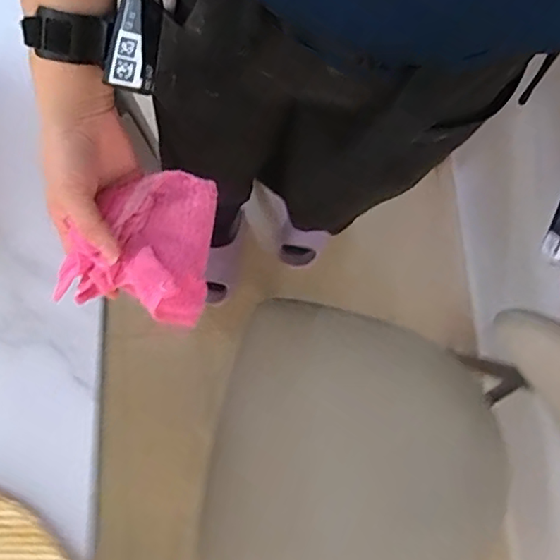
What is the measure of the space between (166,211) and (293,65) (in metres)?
0.165

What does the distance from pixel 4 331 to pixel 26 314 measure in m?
0.027

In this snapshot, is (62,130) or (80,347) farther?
(80,347)

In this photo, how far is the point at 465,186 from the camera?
120.3cm

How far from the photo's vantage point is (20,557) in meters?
0.555

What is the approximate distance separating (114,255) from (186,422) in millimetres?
1078

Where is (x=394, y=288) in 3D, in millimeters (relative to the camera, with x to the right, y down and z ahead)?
(281, 15, 1388)

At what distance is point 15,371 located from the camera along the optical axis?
59.4 cm

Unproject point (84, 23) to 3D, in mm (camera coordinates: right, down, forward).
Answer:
(-142, -187, 380)

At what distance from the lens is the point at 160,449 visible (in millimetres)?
1397

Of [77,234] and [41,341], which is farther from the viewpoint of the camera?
[41,341]

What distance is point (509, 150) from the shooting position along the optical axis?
103.8 cm

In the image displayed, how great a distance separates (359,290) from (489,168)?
441 millimetres

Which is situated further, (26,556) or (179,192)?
(26,556)

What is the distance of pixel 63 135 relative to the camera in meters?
0.404

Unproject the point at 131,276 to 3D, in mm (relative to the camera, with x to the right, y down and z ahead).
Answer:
(-116, -5, 430)

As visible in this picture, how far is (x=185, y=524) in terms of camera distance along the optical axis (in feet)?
4.446

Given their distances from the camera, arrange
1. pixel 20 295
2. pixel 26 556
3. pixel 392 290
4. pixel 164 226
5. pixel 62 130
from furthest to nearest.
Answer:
pixel 392 290 → pixel 20 295 → pixel 26 556 → pixel 164 226 → pixel 62 130

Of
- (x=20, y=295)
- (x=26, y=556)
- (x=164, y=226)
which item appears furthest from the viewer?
(x=20, y=295)

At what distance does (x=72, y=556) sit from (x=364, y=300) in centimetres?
95.2

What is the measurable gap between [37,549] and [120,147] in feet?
1.292

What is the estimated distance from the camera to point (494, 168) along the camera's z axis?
1106 millimetres

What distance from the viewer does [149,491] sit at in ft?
4.473
